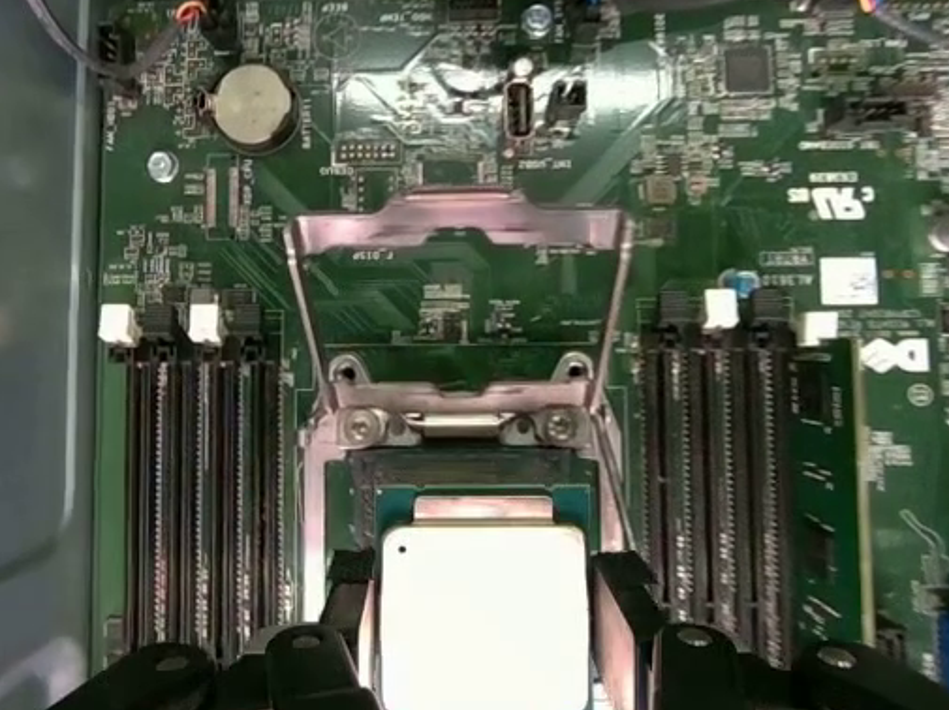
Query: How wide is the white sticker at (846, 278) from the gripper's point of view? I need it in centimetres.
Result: Approximately 1.4 cm.
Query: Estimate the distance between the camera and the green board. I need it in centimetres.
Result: Approximately 18.2 cm.
